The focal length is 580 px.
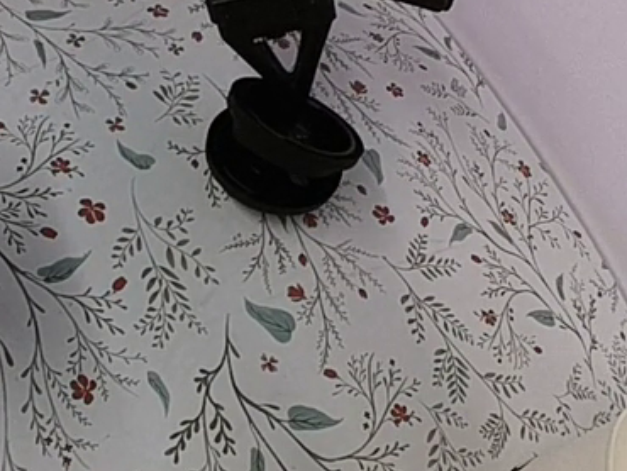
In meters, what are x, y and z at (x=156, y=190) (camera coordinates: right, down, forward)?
(-0.094, -0.027, 0.338)

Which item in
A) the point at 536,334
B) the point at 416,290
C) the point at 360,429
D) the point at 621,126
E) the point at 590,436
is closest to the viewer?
the point at 590,436

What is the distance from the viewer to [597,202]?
1.756ft

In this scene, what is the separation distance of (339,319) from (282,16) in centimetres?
17.9

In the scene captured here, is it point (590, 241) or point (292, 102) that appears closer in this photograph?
point (292, 102)

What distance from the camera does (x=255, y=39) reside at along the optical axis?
1.008 feet

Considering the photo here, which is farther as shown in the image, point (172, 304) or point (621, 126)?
point (621, 126)

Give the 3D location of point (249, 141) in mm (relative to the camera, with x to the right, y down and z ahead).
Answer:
(-38, -56, 342)

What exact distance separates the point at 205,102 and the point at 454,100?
0.830 feet

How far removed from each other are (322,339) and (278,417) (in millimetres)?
57

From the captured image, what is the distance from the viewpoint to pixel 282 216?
0.370 m

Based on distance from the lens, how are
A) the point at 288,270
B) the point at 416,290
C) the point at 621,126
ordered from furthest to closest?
the point at 621,126
the point at 416,290
the point at 288,270

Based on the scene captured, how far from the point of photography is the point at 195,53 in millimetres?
414

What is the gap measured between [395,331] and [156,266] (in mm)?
154

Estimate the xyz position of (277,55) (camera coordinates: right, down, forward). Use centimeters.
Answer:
(-2.3, -12.2, 37.8)

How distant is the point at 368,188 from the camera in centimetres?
41.7

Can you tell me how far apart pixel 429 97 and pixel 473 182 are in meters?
0.093

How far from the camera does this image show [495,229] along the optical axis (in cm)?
45.8

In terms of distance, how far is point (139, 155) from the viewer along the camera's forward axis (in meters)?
0.346

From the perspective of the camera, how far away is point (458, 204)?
0.452 metres

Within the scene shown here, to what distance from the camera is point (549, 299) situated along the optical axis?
0.447 meters

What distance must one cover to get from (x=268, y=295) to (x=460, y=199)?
198 mm
